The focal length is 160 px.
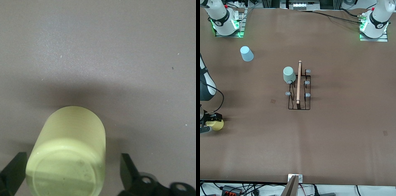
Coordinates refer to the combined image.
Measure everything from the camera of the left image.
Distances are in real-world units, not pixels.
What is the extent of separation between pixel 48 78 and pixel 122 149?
0.120m

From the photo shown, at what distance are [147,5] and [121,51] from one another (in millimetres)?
55

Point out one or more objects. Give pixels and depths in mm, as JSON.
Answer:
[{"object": "yellow cup", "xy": [68, 156], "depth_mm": 106}]

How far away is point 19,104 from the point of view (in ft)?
0.588

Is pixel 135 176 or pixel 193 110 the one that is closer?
pixel 135 176

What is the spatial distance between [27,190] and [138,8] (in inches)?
9.83

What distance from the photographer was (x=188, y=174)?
204mm

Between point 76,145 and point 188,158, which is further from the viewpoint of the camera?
point 188,158

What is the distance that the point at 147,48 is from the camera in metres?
0.183

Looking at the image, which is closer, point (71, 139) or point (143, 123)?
point (71, 139)

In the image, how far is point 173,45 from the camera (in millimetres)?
185

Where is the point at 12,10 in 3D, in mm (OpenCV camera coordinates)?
(-92, -95, 167)

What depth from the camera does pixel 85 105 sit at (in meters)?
0.185

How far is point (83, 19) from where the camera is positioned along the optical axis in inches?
6.85

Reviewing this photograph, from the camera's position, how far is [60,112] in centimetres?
16.3

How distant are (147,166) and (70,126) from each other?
123 mm

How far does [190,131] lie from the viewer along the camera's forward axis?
0.197m

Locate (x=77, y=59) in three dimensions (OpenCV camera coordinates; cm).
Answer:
(-2.3, -4.3, 17.8)
